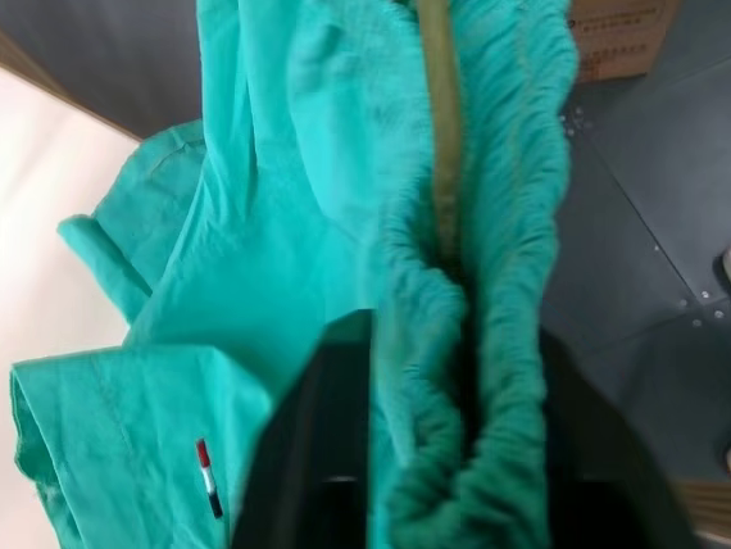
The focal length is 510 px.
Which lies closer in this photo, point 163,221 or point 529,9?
point 529,9

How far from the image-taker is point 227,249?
0.730 feet

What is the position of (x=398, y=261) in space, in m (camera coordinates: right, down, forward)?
(0.005, -0.002, 0.075)

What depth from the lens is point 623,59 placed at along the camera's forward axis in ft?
3.357

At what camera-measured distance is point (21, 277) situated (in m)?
0.316

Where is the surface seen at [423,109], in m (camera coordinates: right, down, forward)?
(0.009, -0.026, 0.081)

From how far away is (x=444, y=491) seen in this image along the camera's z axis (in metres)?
0.062

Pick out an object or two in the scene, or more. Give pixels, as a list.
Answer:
- olive wire hanger [439,123]

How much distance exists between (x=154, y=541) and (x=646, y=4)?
1.084 m

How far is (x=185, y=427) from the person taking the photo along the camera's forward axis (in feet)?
0.680

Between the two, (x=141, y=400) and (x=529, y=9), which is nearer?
(x=529, y=9)

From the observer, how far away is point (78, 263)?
313mm

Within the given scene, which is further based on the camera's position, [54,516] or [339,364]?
[54,516]

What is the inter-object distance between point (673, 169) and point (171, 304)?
3.532 ft

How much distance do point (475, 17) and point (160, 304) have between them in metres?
0.189

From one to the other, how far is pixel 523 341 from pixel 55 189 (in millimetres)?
362

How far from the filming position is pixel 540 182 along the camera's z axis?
70mm

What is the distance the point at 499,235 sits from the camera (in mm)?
71
